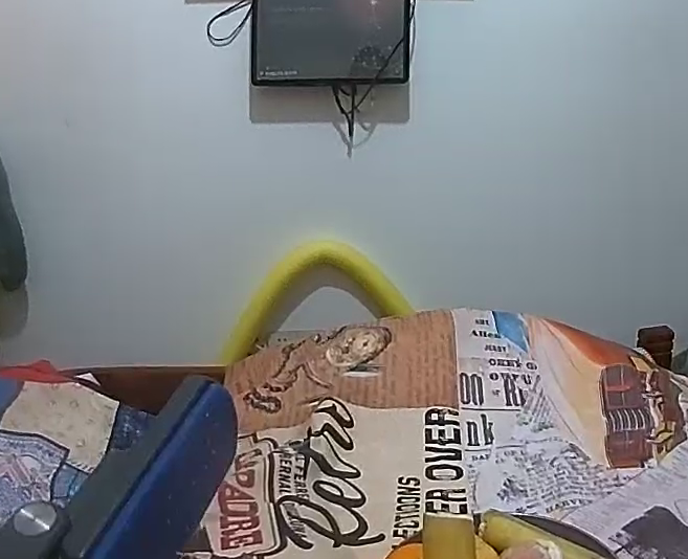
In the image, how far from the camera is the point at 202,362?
71.59 inches

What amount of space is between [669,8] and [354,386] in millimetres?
1471

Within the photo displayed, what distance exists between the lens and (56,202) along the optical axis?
1684 mm

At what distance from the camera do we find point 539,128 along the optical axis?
165.4 centimetres

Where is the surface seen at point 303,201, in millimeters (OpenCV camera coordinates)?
(-110, -203, 1701)

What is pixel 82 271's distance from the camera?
5.709 ft

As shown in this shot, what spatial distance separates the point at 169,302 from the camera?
1.769 meters

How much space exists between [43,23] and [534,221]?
1.494 meters

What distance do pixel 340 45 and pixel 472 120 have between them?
41.0 cm

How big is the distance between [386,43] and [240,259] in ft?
2.248

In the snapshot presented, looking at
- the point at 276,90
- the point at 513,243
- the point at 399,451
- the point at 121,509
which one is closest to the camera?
the point at 121,509

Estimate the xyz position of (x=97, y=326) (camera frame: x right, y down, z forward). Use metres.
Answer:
(-0.724, 0.148, 1.787)

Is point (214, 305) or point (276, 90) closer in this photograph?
point (276, 90)

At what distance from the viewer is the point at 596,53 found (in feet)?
5.224

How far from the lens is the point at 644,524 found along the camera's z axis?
0.502 m

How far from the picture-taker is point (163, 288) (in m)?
1.756

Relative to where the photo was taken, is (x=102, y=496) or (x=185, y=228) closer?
(x=102, y=496)

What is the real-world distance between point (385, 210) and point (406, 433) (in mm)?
1033

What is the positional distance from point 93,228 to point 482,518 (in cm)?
148.3

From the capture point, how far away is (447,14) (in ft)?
5.127

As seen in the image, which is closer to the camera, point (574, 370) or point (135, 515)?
point (135, 515)

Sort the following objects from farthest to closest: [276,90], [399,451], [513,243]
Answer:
[513,243]
[276,90]
[399,451]

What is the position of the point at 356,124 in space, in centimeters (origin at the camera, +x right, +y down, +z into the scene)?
(2.7, -40.0, 164.5)
